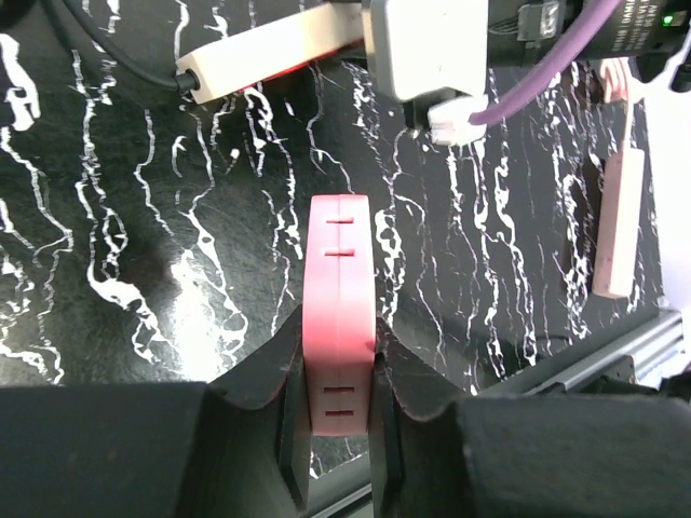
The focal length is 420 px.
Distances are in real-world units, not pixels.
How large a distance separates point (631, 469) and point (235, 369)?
0.073m

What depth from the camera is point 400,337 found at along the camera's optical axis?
1.257 feet

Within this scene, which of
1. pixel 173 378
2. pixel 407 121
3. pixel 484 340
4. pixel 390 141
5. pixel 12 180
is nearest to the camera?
pixel 407 121

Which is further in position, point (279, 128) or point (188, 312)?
point (279, 128)

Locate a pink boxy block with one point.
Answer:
(340, 291)

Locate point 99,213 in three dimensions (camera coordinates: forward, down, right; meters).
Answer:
(0.254, -0.030, -0.151)

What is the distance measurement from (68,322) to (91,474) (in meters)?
0.260

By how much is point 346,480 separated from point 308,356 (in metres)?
0.298

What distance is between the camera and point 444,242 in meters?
0.416

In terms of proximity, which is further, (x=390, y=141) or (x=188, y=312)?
(x=390, y=141)

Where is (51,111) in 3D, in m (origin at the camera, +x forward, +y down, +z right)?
(0.242, -0.088, -0.172)

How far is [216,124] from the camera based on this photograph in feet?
0.967

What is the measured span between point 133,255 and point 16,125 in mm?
93

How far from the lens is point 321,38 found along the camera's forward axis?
286 millimetres

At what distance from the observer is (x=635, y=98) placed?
0.577 metres

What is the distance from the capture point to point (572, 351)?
54.6cm

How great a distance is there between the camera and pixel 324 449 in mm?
337

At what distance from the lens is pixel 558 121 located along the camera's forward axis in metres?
0.534
